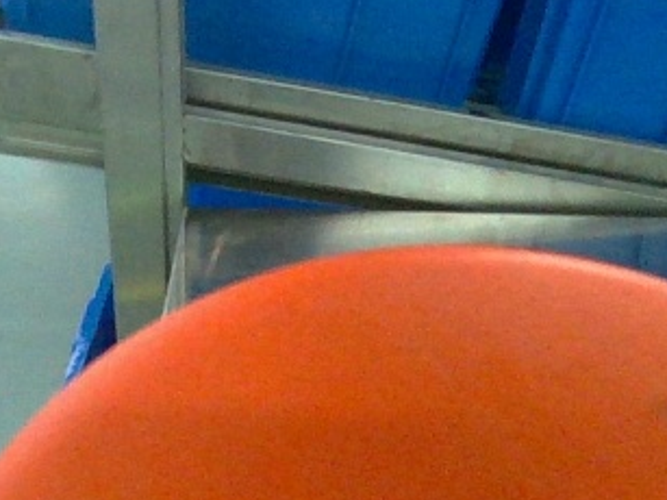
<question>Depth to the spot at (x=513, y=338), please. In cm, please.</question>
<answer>8.1 centimetres</answer>
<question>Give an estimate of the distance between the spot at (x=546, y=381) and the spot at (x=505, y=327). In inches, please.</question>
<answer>0.3 inches</answer>
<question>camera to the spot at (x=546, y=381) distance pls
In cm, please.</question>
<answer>7.7 centimetres</answer>
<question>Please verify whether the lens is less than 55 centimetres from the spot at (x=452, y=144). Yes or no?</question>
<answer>No</answer>
